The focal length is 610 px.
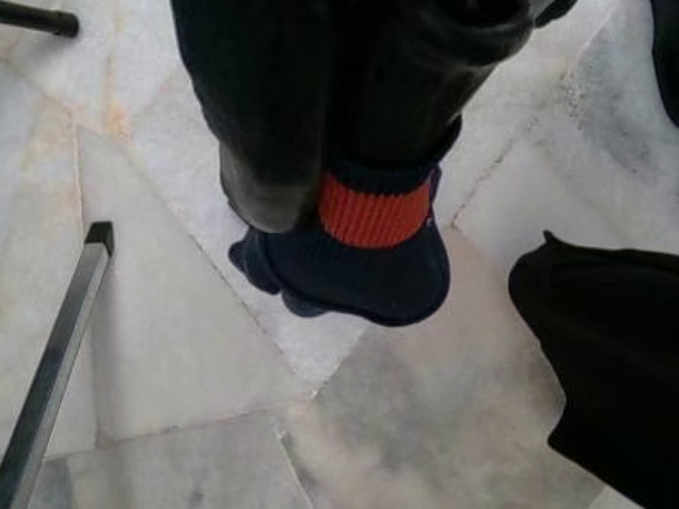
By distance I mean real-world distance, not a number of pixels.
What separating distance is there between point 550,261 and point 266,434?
331 mm

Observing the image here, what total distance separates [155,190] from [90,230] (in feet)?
0.251

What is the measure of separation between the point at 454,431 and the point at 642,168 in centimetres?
32.5

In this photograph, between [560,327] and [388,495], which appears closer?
[560,327]

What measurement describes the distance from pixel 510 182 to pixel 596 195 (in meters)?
0.087

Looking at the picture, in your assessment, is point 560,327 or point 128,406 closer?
point 560,327

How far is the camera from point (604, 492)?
65.2 centimetres

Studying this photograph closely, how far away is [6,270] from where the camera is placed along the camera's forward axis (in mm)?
627

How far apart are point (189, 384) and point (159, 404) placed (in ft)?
0.126

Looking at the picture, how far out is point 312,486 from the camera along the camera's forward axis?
2.120ft

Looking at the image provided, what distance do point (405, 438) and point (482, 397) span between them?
9.1cm

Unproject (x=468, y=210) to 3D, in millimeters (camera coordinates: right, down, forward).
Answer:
(128, -44, 632)

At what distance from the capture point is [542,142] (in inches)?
24.81

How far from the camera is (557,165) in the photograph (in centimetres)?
63.1

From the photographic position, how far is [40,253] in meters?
0.626

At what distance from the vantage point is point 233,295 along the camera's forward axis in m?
0.632

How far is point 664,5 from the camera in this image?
1.984ft

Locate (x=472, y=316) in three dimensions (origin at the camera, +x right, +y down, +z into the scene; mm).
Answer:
(135, 64, 639)

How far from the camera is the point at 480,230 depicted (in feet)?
2.076

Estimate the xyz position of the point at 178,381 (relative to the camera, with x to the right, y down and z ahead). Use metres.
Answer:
(-0.169, 0.133, 0.636)

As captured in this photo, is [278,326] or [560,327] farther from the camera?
[278,326]
